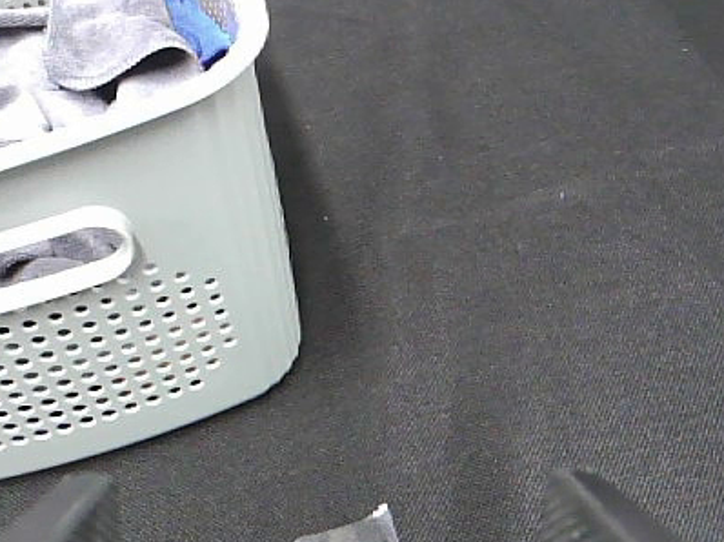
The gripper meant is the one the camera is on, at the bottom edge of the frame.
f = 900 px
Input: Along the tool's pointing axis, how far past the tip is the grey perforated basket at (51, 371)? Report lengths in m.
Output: 0.239
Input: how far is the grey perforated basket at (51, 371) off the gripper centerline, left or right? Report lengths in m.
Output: left: 0.110
